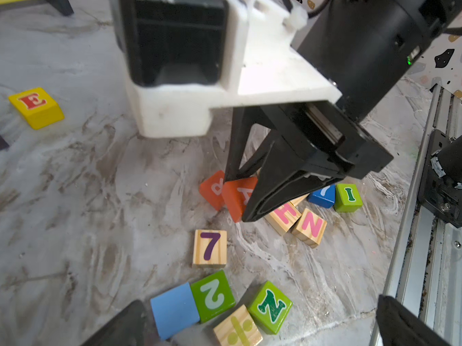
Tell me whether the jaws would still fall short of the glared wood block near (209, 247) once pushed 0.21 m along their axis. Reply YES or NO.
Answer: NO.
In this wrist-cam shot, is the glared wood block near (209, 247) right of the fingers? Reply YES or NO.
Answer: NO.
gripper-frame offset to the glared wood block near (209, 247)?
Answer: Left 0.050 m, down 0.059 m and forward 0.099 m.
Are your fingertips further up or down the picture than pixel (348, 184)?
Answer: Down.
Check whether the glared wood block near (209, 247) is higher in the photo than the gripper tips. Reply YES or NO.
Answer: YES.
